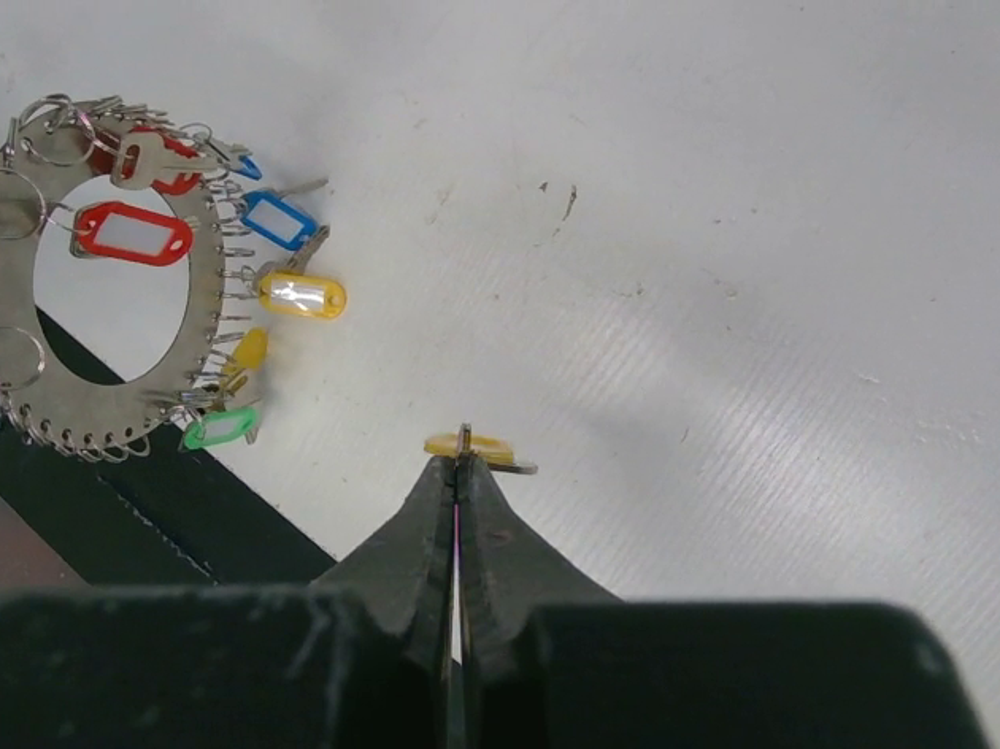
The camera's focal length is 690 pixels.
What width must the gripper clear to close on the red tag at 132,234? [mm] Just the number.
20

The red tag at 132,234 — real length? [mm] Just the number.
46

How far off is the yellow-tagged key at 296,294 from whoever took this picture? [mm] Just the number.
369

